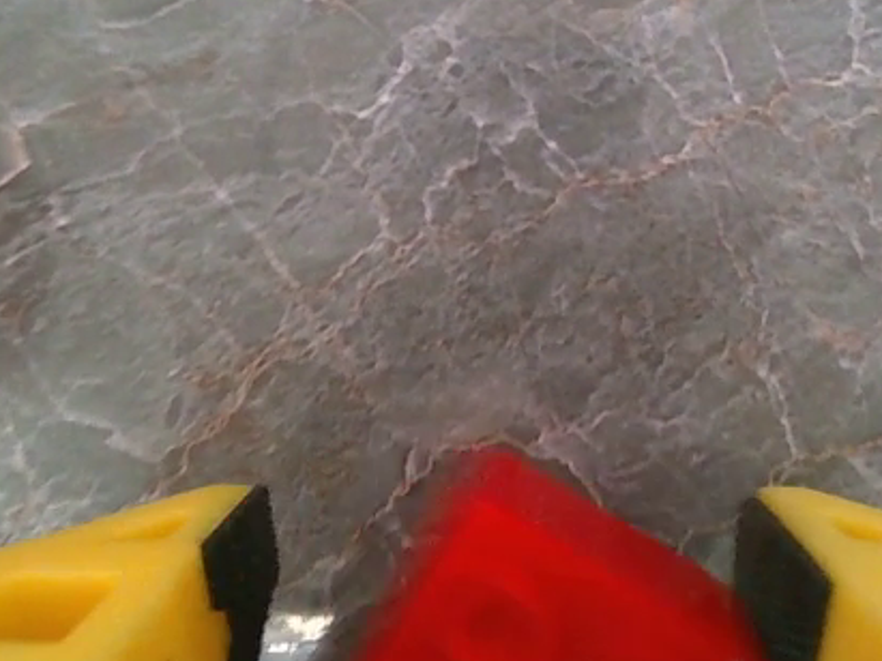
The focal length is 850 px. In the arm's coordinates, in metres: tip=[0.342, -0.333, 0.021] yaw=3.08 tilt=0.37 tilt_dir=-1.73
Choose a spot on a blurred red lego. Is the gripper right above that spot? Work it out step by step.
Blurred red lego: at (526, 610)
Going straight down, the gripper lands at: (504, 526)
Gap right in the image ≈ 0.002 m
Gap up in the image ≈ 0.000 m
Image right, in the arm's axes = (cos(yaw), sin(yaw)) = (cos(3.08), sin(3.08)) = (-0.998, 0.062)
Image up, in the arm's axes = (-sin(yaw), cos(yaw)) = (-0.062, -0.998)
Move = gap right × image right + gap up × image up = 0.002 × (-0.998, 0.062) + 0.000 × (-0.062, -0.998) = (-0.002, 0.000) m
New position = tip + move = (0.342, -0.333) + (-0.002, 0.000) = (0.340, -0.333) m
Length of the move = √((-0.002)² + 0.000²) = 0.002 m
Lined up (within 0.02 m)? 0.002 < 0.02, so yes
